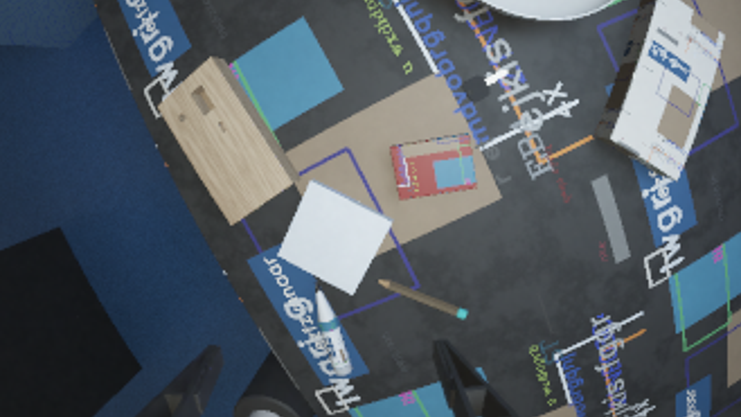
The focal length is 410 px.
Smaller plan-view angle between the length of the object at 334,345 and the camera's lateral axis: 76°
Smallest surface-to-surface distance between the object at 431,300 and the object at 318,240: 0.011 m
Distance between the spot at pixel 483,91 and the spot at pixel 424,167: 0.080 m
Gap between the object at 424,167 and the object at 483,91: 0.026 m
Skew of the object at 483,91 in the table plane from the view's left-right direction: 31°
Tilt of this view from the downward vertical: 16°
